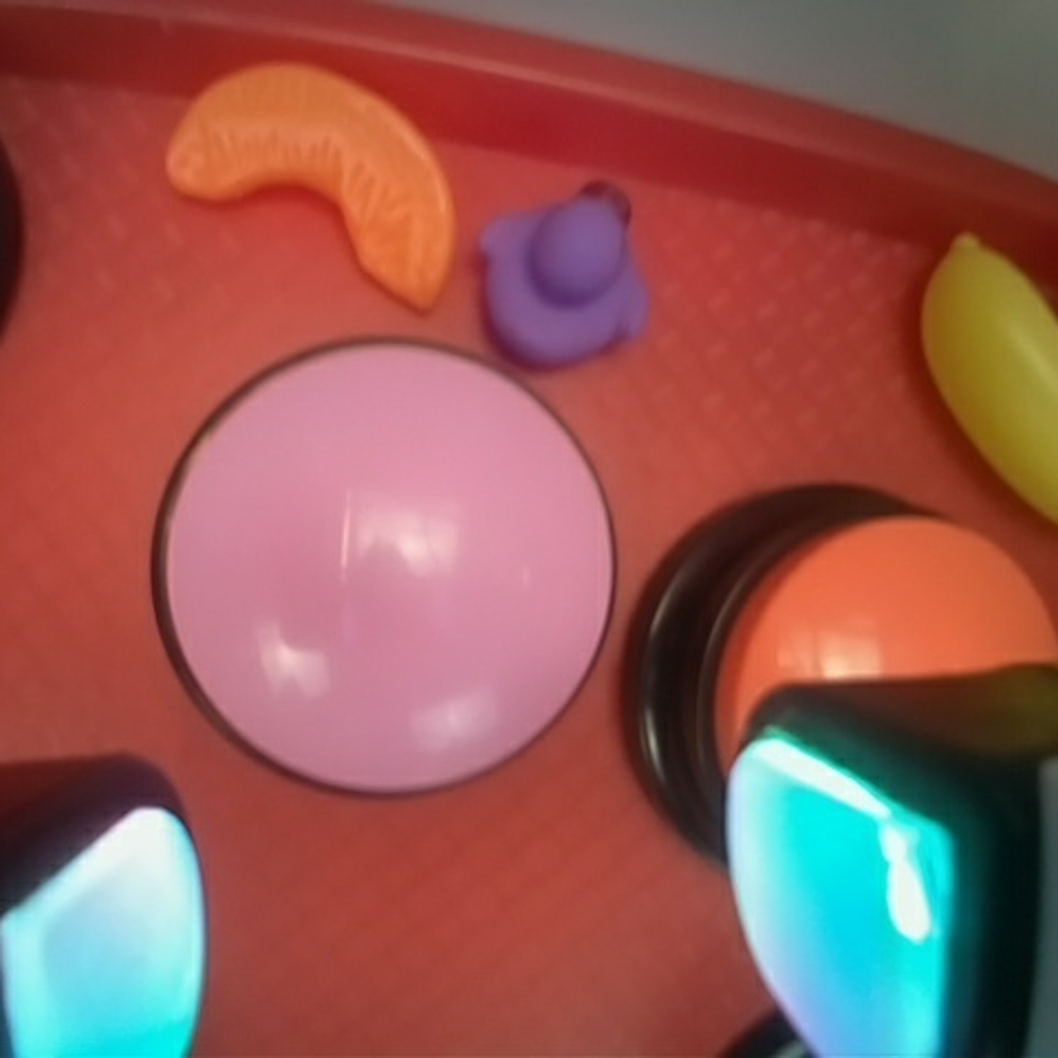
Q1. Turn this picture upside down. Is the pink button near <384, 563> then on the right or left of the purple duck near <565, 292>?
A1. Right.

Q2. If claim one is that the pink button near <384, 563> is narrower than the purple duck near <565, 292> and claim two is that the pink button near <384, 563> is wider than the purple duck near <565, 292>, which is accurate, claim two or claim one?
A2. Claim two.

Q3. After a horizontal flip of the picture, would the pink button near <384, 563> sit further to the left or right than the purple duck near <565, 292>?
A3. Right.

